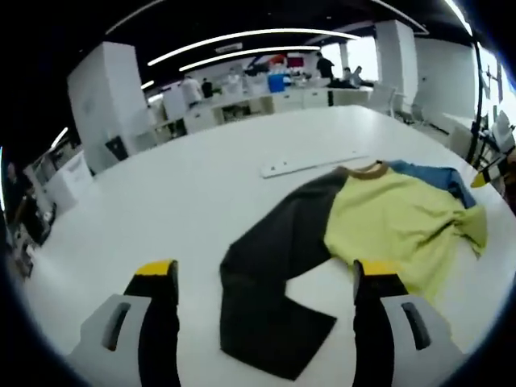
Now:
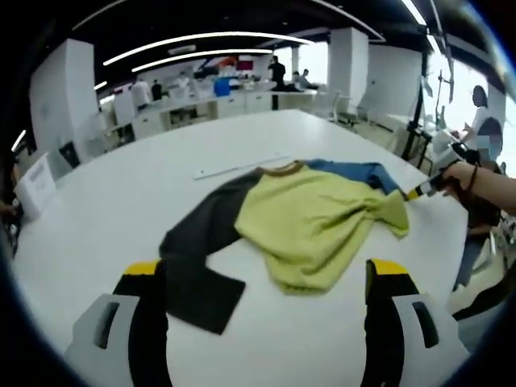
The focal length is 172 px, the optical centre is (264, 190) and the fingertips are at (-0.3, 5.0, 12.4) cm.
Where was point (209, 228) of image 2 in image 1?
[291, 243]
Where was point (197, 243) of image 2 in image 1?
[274, 262]
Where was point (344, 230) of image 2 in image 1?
[438, 248]
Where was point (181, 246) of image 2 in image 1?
[251, 265]
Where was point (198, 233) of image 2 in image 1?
[276, 249]
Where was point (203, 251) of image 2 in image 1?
[282, 274]
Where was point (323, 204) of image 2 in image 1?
[415, 215]
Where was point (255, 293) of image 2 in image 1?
[344, 331]
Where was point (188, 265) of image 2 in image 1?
[262, 293]
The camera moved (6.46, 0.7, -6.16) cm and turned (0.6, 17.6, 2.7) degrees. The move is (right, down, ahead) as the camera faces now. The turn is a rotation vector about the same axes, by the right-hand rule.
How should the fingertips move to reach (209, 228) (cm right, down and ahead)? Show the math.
Same point in image 1: (291, 243)
Lens distortion: too large to triangulate
Depth ≈ 27.9 cm
Right of the camera ≈ -9.5 cm
Down from the camera ≈ 6.5 cm
From the fingertips = (right, down, depth) − fingertips = (-9.5, 6.5, 27.9) − (-0.3, 5.0, 12.4) = (-9.2, 1.5, 15.5) cm
Between the fingers? no
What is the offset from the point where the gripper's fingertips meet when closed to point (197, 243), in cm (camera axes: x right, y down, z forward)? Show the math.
Same point in image 1: (274, 262)
Lens distortion: too large to triangulate
Depth ≈ 25.5 cm
Right of the camera ≈ -11.0 cm
Down from the camera ≈ 8.6 cm
From the fingertips = (right, down, depth) − fingertips = (-11.0, 8.6, 25.5) − (-0.3, 5.0, 12.4) = (-10.7, 3.6, 13.1) cm
Between the fingers? no
